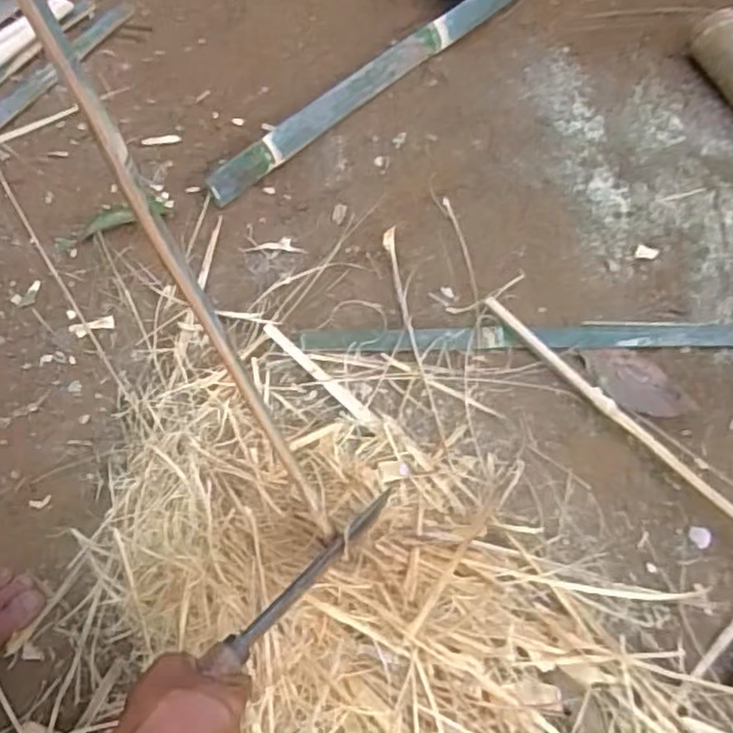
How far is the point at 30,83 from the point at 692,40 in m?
0.966

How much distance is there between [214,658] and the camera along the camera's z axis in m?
0.505

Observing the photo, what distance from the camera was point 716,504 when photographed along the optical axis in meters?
0.792

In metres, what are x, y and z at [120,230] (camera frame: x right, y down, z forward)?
(-0.306, -0.167, 0.809)

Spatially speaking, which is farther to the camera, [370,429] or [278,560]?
[370,429]

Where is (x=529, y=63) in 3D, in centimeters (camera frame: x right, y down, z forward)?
(22.7, -45.0, 110.1)

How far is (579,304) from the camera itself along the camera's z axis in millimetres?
902

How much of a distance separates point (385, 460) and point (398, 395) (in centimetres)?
8.7

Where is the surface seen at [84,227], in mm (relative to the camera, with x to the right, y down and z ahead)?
(-357, -175, 816)

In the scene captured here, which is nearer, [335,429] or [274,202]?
[335,429]

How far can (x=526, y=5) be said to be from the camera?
3.862ft

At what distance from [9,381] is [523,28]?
0.942 meters

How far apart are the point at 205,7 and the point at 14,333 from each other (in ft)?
2.142

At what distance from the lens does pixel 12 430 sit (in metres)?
0.682

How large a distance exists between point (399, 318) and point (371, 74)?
1.302 ft

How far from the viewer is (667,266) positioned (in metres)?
0.948

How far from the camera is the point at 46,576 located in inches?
24.29

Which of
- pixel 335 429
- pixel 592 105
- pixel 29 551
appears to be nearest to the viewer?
pixel 29 551

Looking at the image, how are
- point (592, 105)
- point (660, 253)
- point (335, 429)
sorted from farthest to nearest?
1. point (592, 105)
2. point (660, 253)
3. point (335, 429)

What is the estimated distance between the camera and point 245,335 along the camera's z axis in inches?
30.64

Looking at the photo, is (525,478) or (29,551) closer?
(29,551)

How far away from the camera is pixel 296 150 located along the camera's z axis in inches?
36.96

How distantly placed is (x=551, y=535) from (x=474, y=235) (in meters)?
0.389
